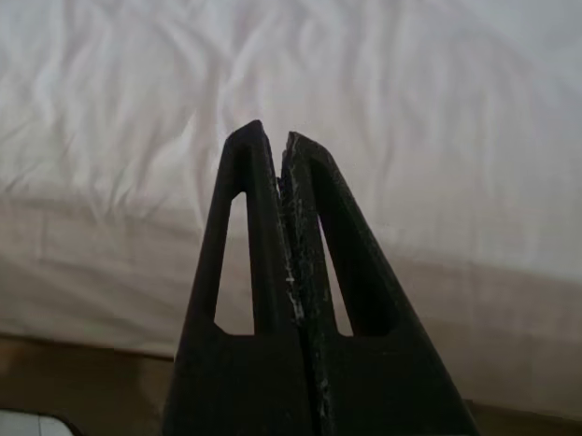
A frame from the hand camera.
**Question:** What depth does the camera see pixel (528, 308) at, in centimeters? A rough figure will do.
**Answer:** 42 centimeters

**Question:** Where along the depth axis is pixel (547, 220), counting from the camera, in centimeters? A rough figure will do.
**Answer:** 40 centimeters

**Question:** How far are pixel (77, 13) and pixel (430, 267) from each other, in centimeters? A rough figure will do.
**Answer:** 32 centimeters

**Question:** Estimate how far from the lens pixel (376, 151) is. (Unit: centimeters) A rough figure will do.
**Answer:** 40 centimeters

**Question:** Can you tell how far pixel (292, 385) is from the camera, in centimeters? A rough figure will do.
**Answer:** 8 centimeters

